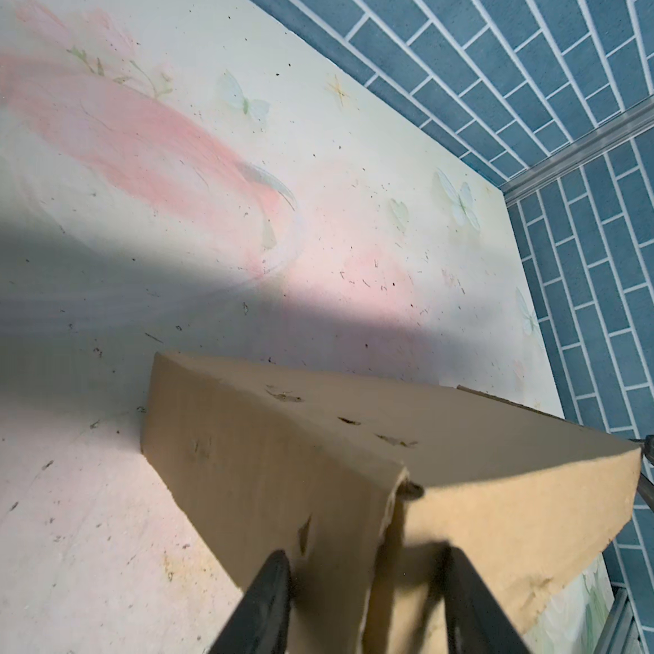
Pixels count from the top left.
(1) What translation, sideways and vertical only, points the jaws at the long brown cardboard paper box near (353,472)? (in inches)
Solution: left 0.1, up 1.0
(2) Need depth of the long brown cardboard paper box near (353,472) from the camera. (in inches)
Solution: 3.4
